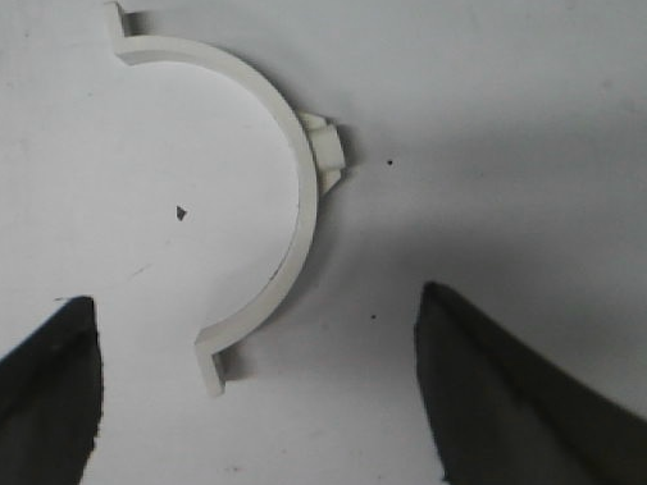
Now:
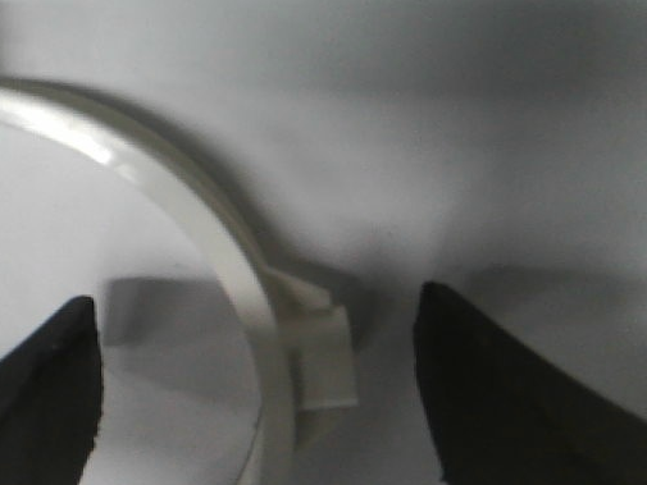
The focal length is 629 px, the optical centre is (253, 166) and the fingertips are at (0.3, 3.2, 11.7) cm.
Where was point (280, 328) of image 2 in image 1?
[304, 137]
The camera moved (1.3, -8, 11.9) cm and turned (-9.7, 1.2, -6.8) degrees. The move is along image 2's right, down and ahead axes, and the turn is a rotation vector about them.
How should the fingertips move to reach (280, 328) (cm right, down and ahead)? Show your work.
Match in image 1: (304, 137)
Lens distortion: small
Corrected for the turn = (304, 137) rotated by (9.7, -1.2, 6.8) degrees = (301, 34)
Parallax in y = 34 - 328 = -294 px
Pixels from centre = 34 - 166 = -132 px
Depth = (focal length * move down - pixels from centre * move ahead) / parallax = (629 * (-8) - (-132) * 11.9) / (-294) = (-5032 - (-1570.8)) / (-294) = -3461.2 / (-294) = 11.8 cm
Right of the camera = (x - centre x) * depth / focal length = (280 - 253) * 11.8 / 629 = 0.5 cm
Down from the camera = (y - centre y) * depth / focal length = (328 - 166) * 11.8 / 629 = 3.0 cm
From the fingertips = (right, down, depth) - fingertips = (0.5, 3.0, 11.8) - (0.3, 3.2, 11.7) = (0.2, -0.2, 0.1) cm
Would the fingertips close on that exact spot? yes
